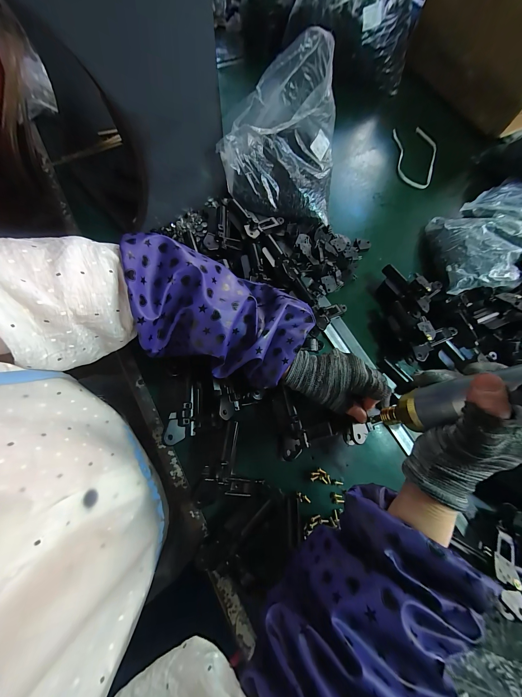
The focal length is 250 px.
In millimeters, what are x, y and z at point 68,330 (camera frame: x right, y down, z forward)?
(-146, -13, 188)

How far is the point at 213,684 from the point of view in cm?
15.8

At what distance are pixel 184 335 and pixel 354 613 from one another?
0.803 feet

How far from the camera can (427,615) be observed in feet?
0.499

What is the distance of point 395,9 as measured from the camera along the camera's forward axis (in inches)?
20.46

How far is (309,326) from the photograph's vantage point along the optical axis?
0.274 m

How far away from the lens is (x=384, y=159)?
0.534m

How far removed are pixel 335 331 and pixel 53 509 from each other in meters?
0.368

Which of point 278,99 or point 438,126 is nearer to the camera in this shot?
point 278,99

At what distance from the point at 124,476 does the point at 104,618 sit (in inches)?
3.53

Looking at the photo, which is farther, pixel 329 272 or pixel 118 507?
pixel 329 272

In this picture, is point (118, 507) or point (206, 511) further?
point (206, 511)

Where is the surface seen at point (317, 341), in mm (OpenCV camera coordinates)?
(79, -9, 346)

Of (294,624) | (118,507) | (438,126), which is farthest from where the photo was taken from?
(438,126)

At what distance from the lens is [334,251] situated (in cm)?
42.2

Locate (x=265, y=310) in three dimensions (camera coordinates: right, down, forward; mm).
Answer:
(5, -46, 301)

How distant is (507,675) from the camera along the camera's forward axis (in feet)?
0.694

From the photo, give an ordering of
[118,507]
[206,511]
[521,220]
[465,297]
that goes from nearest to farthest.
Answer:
[118,507] → [206,511] → [465,297] → [521,220]

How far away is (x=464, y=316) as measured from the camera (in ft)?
1.204

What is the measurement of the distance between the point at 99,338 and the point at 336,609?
0.280m

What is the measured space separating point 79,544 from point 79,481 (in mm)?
41

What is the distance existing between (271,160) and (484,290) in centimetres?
37.9

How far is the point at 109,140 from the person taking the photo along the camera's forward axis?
475 mm
